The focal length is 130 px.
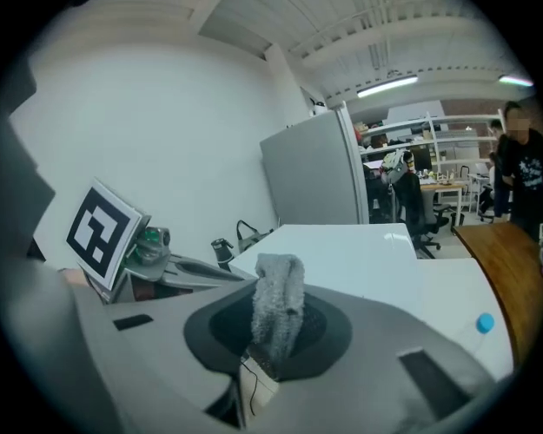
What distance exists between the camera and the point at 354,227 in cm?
36.5

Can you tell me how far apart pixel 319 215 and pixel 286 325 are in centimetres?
72.1

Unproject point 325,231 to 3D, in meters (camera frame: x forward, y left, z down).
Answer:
(0.405, -0.174, 0.047)

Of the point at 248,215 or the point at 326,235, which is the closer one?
the point at 326,235

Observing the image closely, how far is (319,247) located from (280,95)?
1515mm

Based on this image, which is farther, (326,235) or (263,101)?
(263,101)

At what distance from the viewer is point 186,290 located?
4.30 inches

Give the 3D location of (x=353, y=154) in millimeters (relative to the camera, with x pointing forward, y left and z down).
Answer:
(528, -387, -293)

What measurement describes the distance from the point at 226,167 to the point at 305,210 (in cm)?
53.2

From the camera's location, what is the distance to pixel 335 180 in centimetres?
62.4

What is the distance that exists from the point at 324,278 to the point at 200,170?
71.3 centimetres

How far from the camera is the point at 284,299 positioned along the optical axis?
7.7cm

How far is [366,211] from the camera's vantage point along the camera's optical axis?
0.58m

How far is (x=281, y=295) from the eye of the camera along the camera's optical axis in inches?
3.07

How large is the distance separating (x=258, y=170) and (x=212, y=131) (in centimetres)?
38.6

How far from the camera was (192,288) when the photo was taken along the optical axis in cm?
11.1

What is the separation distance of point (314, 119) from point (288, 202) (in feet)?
1.61

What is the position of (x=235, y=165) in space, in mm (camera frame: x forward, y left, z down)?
(758, 219, -318)

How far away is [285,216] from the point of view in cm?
86.4

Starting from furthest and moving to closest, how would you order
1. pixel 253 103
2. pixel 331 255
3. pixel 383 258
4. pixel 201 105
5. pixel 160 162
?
pixel 253 103, pixel 201 105, pixel 160 162, pixel 331 255, pixel 383 258

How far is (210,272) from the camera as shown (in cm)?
15.2

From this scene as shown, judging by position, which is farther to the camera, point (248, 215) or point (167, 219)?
point (248, 215)

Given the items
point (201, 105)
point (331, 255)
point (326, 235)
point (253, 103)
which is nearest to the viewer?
point (331, 255)
